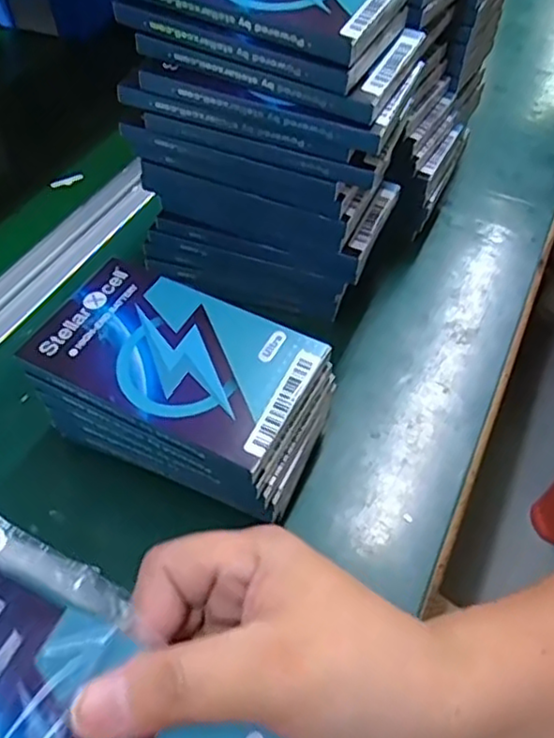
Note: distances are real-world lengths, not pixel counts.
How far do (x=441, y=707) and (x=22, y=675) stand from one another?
5.14 inches

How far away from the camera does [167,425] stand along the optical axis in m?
0.31

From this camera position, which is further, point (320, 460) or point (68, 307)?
point (320, 460)

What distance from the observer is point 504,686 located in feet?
0.79

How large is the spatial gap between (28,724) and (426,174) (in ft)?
1.26

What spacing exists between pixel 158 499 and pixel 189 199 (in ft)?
0.57

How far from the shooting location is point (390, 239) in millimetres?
477

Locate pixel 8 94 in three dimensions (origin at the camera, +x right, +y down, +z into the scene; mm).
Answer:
(-318, -327, 779)

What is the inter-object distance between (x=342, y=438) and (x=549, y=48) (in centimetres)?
58.7

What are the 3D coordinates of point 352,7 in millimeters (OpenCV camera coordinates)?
(36, -173, 304)

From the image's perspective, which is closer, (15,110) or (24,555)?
(24,555)

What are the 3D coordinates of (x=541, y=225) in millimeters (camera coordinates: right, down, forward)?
(212, -115, 522)

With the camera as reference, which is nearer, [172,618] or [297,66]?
[172,618]

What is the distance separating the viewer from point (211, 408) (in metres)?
0.31

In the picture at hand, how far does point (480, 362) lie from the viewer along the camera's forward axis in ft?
1.39

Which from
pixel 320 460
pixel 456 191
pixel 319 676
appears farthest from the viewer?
pixel 456 191

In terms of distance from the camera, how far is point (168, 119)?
35.8 centimetres

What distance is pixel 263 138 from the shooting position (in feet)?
1.12

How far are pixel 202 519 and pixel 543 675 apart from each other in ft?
0.56

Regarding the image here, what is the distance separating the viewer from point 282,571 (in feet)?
0.78

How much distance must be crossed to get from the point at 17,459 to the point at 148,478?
0.251 feet

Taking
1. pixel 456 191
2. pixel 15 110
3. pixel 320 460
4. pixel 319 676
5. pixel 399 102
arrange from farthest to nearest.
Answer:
pixel 15 110 → pixel 456 191 → pixel 320 460 → pixel 399 102 → pixel 319 676

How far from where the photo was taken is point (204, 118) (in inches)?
13.63
